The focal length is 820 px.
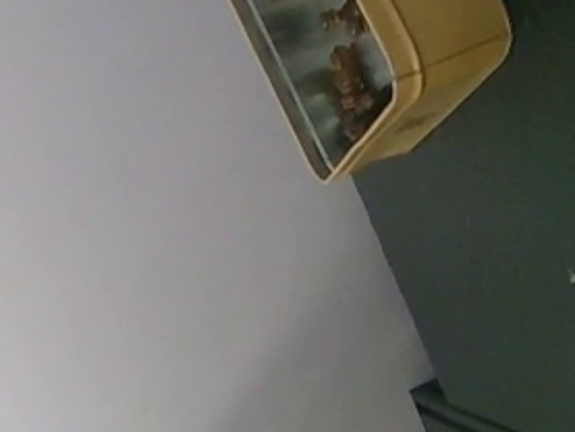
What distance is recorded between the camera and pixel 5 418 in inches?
25.21

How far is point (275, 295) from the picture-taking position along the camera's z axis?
2.266 ft

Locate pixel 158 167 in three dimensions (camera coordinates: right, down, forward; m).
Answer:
(-0.109, -0.041, 0.675)

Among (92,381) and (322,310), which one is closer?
(92,381)

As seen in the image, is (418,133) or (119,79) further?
(119,79)

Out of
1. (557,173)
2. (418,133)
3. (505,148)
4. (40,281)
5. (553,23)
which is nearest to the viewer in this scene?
(553,23)

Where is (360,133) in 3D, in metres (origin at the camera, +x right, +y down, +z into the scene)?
(0.043, -0.050, 0.506)

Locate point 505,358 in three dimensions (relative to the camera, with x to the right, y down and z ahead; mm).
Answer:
(130, 86, 508)

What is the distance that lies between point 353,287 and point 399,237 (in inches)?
4.80

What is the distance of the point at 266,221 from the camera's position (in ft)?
2.27

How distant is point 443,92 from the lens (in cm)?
38.2

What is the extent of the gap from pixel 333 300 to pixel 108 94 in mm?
257

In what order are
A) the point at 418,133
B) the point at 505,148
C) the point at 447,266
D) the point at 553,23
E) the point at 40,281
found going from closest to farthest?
1. the point at 553,23
2. the point at 505,148
3. the point at 418,133
4. the point at 447,266
5. the point at 40,281

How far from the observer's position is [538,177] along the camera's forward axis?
1.281 ft

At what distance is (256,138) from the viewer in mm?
693

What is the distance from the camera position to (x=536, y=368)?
475 millimetres

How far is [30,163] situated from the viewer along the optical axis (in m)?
0.65

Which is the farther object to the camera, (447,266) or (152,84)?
(152,84)

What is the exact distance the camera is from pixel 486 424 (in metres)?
0.57

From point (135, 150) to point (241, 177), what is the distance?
0.301 feet

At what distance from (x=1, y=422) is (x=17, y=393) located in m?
0.03

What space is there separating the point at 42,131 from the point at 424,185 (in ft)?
1.06
